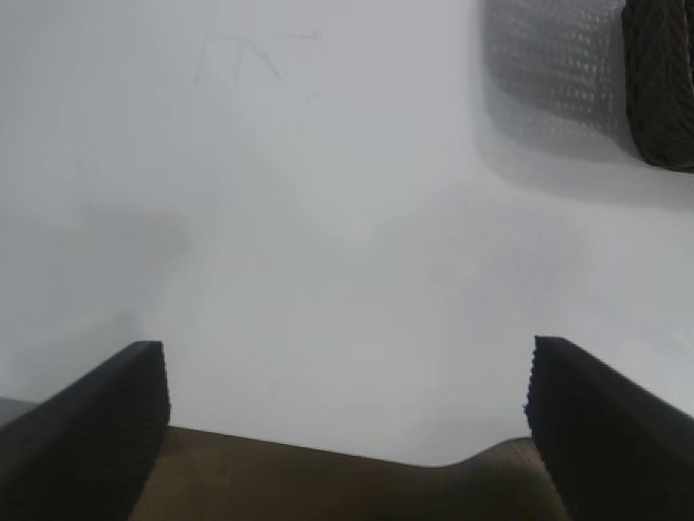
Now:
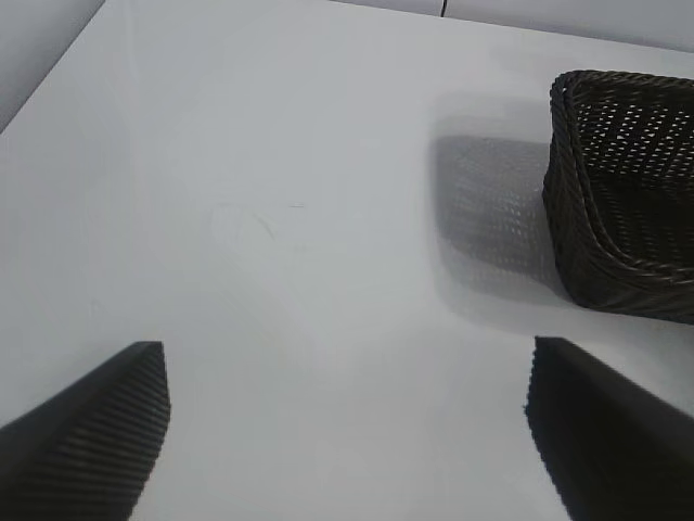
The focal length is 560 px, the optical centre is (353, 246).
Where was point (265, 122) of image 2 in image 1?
out of view
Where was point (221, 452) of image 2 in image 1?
[232, 334]
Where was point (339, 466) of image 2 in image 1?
[359, 350]
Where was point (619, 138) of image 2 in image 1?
out of view
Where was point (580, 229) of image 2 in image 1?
[673, 78]
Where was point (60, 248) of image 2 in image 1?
[30, 95]
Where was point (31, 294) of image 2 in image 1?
[6, 154]
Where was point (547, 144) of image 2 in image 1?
out of view
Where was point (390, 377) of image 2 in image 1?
[418, 252]
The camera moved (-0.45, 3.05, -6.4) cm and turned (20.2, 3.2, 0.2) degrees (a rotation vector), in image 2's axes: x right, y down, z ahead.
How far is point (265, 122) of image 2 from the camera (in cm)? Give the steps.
Same point in image 1: out of view, so can't triangulate
Estimated depth ~ 52.2 cm
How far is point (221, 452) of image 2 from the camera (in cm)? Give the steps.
Same point in image 1: (232, 334)
Lens distortion: small
With the camera's turn undone = (232, 334) rotated by (-20.2, -3.2, -0.2) degrees = (181, 562)
Parallax in y = 562 - 452 = 110 px
Pixels from centre = 562 - 246 = 316 px
Depth = (focal length * move down - pixels from centre * move ahead) / parallax = (560 * 3.05 - 316 * (-6.4)) / 110 = (1708 - (-2022.4)) / 110 = 3730.4 / 110 = 33.9 cm
